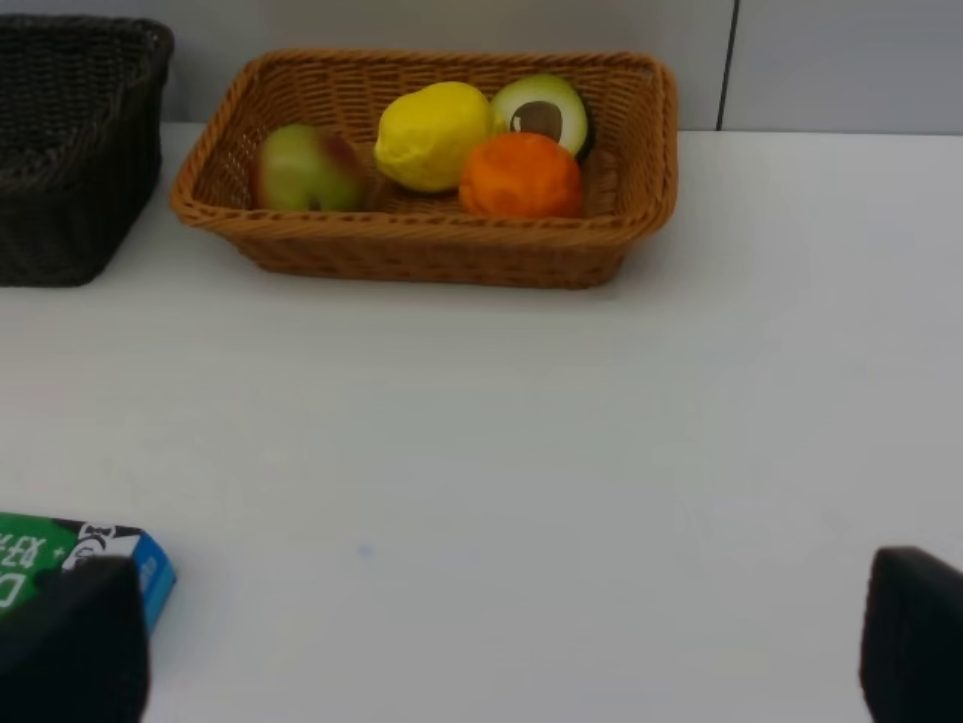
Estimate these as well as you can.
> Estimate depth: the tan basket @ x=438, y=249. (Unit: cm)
Around 52.3 cm.
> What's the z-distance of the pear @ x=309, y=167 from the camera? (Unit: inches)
Around 20.8 in.
